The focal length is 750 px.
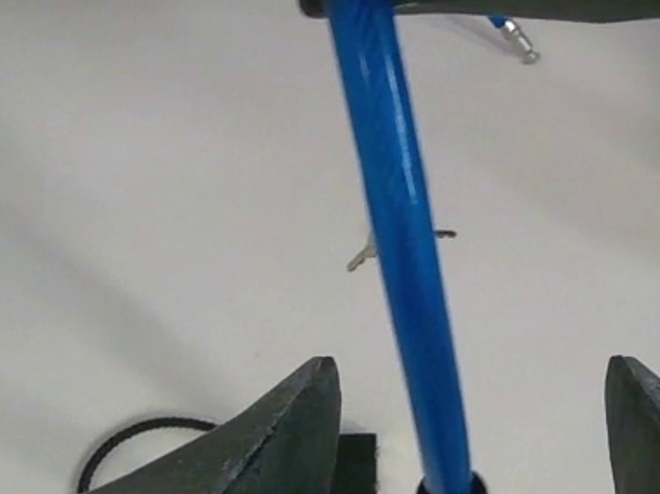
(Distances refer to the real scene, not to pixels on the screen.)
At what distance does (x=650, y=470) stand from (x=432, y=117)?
0.357 m

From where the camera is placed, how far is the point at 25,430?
39.0cm

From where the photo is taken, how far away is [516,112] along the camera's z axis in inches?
17.32

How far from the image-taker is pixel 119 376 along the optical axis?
397 mm

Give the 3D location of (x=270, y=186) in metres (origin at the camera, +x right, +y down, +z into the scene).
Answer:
(-0.030, -0.033, 0.430)

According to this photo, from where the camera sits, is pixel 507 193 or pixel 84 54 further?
pixel 84 54

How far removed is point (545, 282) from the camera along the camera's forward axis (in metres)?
0.402

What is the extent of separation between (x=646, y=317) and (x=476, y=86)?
17.1 cm

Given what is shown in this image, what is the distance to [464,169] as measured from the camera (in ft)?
1.405

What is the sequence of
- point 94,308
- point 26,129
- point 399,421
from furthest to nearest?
1. point 26,129
2. point 94,308
3. point 399,421

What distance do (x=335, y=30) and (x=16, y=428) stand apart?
320 millimetres

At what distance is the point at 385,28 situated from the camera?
13.3 cm

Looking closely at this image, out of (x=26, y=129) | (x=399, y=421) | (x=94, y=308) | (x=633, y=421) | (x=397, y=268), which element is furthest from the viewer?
(x=26, y=129)

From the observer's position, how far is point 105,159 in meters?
0.441

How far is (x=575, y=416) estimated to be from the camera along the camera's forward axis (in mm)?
375

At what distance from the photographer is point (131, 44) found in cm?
46.7

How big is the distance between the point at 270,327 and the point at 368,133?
277 millimetres

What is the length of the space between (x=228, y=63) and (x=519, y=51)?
17.4cm

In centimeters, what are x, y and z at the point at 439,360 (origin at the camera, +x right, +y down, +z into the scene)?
(2.2, 2.3, 14.7)

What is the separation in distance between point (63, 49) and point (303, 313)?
0.209 metres

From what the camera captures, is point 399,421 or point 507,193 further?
point 507,193

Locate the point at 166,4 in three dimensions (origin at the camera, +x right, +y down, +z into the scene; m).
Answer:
(-0.093, -0.143, 0.476)

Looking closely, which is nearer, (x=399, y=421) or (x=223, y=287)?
(x=399, y=421)
